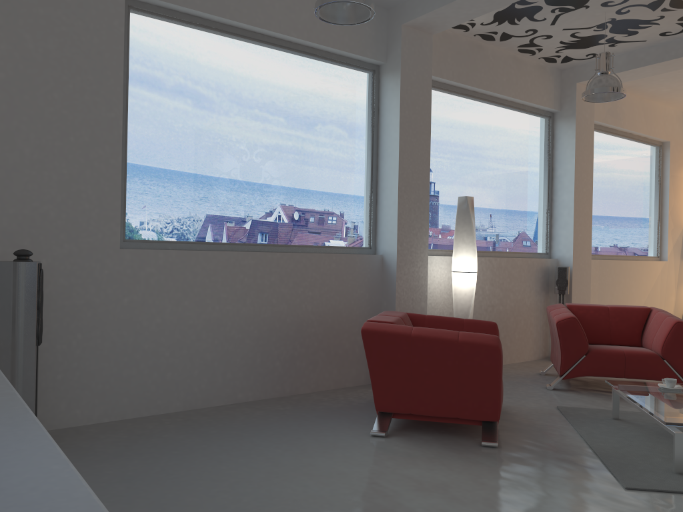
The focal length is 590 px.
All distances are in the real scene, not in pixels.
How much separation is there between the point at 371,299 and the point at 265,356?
1196 millimetres

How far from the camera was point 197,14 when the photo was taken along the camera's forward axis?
14.8 ft

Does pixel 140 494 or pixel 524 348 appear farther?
pixel 524 348

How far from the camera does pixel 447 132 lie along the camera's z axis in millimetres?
6232

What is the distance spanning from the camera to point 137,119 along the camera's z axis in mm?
4314

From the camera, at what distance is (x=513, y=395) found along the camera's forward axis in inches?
202

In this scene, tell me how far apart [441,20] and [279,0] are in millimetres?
1454

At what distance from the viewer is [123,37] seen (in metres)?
4.12

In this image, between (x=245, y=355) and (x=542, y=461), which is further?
(x=245, y=355)

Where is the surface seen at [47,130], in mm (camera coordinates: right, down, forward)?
(-1914, -817, 3844)

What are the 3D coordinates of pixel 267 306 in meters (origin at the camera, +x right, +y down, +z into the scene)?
(-0.61, 0.41, 4.83)

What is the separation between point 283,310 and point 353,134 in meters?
1.79

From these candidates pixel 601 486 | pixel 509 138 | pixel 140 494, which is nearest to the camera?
pixel 140 494

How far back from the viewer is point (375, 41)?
5469 mm

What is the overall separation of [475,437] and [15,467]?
3.07 metres

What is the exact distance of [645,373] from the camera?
16.9 feet

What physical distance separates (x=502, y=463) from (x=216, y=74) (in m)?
3.50

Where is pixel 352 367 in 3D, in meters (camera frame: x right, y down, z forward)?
(0.10, 1.01, 5.36)

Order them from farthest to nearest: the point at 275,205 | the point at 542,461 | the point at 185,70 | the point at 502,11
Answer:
1. the point at 502,11
2. the point at 275,205
3. the point at 185,70
4. the point at 542,461

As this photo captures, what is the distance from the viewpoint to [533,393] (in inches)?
207

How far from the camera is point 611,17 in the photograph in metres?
5.62

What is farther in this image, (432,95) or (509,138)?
(509,138)

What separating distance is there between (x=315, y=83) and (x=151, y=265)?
220 centimetres
